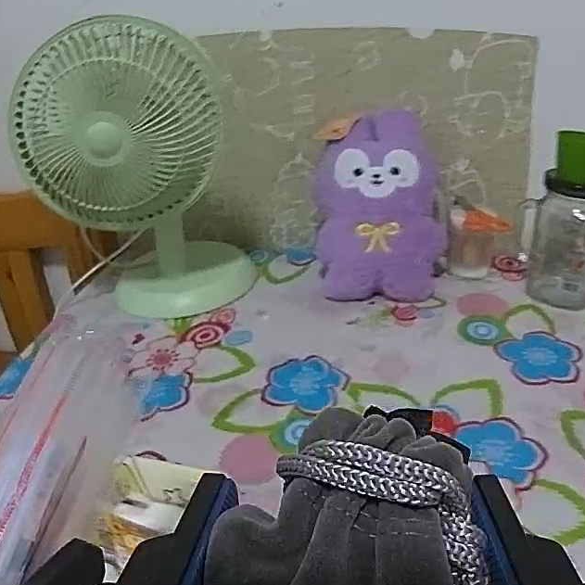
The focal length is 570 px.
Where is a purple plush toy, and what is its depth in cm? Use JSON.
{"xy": [381, 238], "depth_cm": 58.4}
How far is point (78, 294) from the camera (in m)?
0.658
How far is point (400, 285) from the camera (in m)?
0.599
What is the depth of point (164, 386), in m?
0.495
